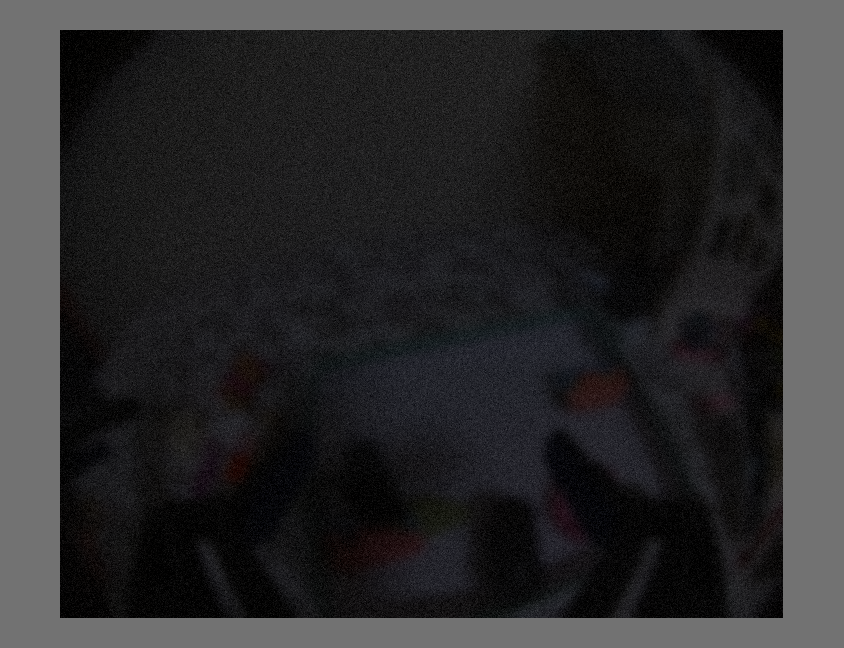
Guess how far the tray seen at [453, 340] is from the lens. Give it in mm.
Looks like 265 mm.
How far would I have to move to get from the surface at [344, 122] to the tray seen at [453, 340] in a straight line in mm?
Around 429 mm.
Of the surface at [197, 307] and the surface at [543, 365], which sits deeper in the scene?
The more distant is the surface at [197, 307].
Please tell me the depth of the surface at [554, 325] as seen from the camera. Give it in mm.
The surface at [554, 325] sits about 276 mm away.
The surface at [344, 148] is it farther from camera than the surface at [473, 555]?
Yep.
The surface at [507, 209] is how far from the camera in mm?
Its depth is about 487 mm.
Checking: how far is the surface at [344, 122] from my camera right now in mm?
Looks like 348 mm.
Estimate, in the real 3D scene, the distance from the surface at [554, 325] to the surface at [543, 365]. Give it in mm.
The distance is about 49 mm.
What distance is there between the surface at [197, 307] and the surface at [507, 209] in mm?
I'd say 670 mm.
